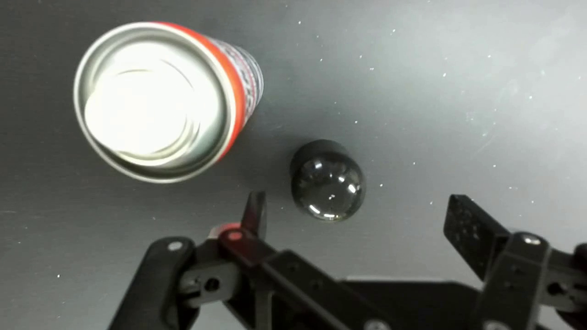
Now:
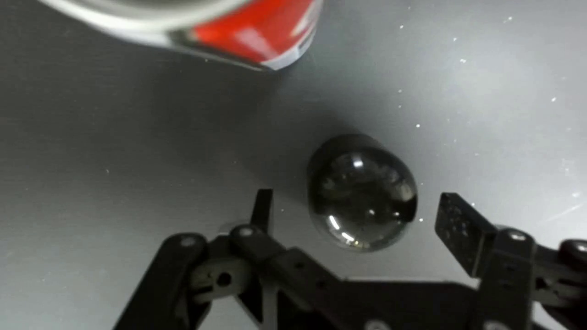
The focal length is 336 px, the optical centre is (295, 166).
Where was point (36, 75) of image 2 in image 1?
[84, 169]
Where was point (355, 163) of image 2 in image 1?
[316, 165]
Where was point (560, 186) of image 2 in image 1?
[472, 132]
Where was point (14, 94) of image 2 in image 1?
[74, 187]
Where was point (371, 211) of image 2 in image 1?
[333, 196]
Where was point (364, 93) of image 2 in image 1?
[311, 112]
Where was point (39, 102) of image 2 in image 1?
[92, 187]
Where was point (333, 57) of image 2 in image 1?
[282, 94]
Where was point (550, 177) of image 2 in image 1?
[463, 128]
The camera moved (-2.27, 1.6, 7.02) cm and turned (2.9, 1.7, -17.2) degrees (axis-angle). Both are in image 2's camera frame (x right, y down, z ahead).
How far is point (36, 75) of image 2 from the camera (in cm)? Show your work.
Match in image 1: (84, 169)
Lens distortion: small
Corrected for the turn = (84, 169) rotated by (-2.9, -1.7, 17.2) degrees = (77, 121)
Parallax in y = 121 − 75 = 46 px
Pixels from centre = 121 − 166 = -45 px
Depth = (focal length × move down − pixels from centre × move ahead) / parallax = (336 × 1.6 − (-45) × 7.02) / 46 = (537.6 − (-315.9)) / 46 = 853.5 / 46 = 18.6 cm
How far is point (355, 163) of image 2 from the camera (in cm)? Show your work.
Match in image 1: (316, 165)
Lens distortion: small
Corrected for the turn = (316, 165) rotated by (-2.9, -1.7, 17.2) degrees = (303, 187)
Parallax in x = 303 − 355 = -52 px
Pixels from centre = 303 − 295 = 8 px
Depth = (focal length × move right − pixels from centre × move ahead) / parallax = (336 × (-2.27) − 8 × 7.02) / (-52) = (-762.72 − 56.16) / (-52) = -818.88 / (-52) = 15.7 cm
